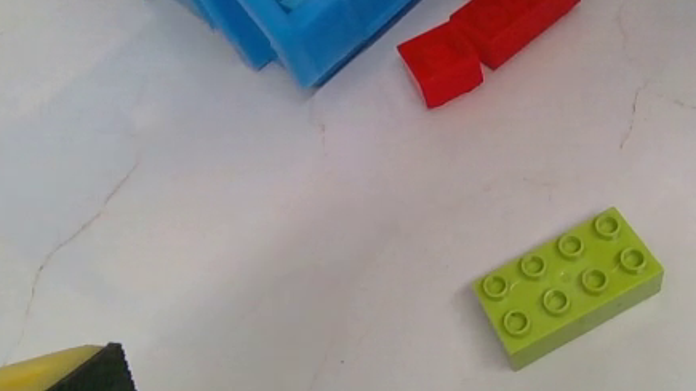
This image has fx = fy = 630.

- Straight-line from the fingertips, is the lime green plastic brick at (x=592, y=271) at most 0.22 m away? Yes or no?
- Yes
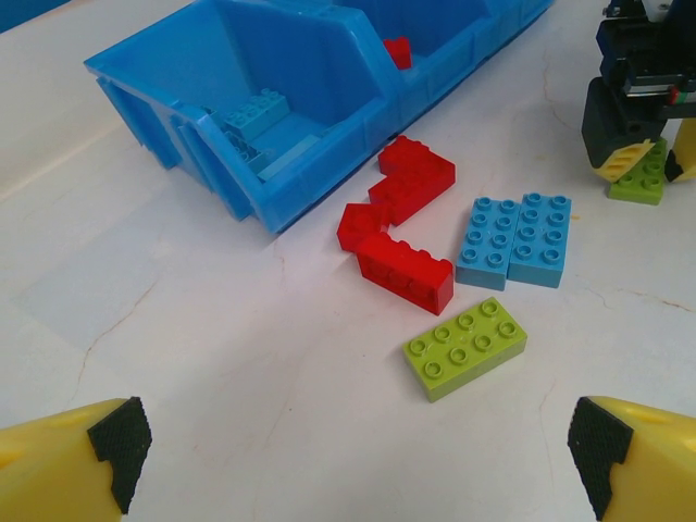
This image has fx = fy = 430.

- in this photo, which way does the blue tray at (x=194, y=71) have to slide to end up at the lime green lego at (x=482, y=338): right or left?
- Right
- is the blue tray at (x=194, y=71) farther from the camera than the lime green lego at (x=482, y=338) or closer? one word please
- Farther
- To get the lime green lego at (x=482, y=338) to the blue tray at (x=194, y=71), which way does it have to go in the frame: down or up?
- Up
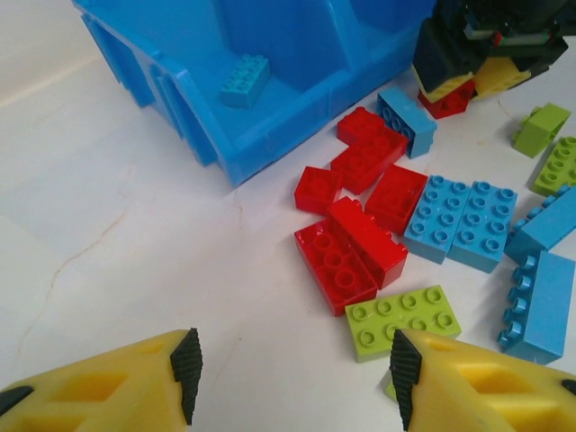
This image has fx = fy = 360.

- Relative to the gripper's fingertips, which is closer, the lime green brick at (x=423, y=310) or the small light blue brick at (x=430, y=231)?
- The lime green brick
